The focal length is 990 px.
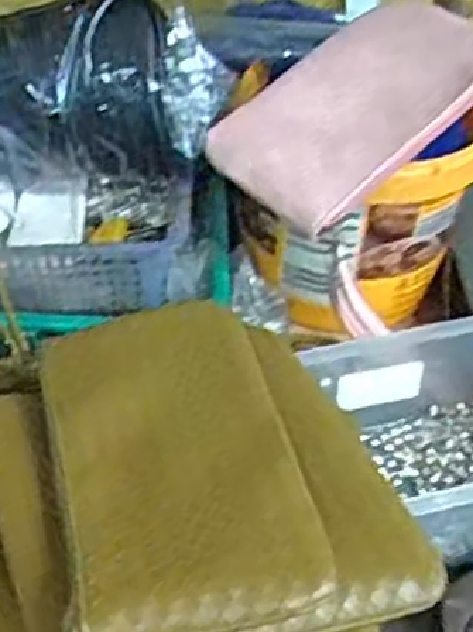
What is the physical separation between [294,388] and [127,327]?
0.093 metres

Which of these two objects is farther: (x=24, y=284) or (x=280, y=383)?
(x=24, y=284)

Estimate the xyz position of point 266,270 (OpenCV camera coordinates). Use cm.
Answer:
(2.2, -3.4, 74.7)

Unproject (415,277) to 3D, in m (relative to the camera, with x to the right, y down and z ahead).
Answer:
(0.132, -0.028, 0.750)

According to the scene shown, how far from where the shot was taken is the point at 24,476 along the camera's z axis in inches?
18.70

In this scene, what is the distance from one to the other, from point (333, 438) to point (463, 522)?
136 mm

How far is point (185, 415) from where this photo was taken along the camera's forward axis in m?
0.481

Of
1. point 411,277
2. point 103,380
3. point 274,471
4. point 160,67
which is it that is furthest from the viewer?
point 411,277

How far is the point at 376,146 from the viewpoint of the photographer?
25.42 inches

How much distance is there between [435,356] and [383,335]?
61mm

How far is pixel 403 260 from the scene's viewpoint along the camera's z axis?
0.721 metres

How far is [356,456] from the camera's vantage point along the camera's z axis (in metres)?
0.477

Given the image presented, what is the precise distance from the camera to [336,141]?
2.137 ft

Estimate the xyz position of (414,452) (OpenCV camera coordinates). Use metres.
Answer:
(0.114, 0.088, 0.643)

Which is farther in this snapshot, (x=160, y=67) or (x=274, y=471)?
(x=160, y=67)

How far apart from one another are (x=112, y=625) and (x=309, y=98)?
0.414 m

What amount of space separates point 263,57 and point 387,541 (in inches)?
16.73

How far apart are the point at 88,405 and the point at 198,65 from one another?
0.254 metres

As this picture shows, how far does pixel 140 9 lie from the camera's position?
62.0 cm

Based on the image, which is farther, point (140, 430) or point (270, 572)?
point (140, 430)

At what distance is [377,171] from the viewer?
0.633 meters

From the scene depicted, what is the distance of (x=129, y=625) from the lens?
1.226 feet

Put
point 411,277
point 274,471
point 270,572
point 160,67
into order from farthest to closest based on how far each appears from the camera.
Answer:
point 411,277
point 160,67
point 274,471
point 270,572
